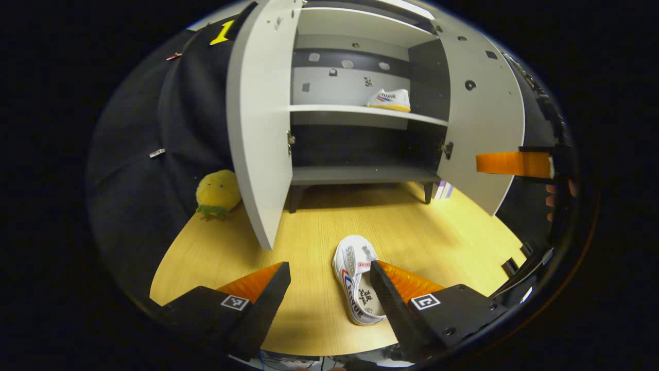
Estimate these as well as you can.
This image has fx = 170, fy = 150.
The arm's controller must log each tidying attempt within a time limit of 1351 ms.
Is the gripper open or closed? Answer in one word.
Open

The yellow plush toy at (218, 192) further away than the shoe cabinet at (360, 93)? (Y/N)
N

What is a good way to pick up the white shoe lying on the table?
Grip it gently by its sides so that it doesn't get squashed, and keep it level while lifting.

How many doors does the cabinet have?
Two doors

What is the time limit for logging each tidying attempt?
The time limit for logging each attempt is 1351 ms.

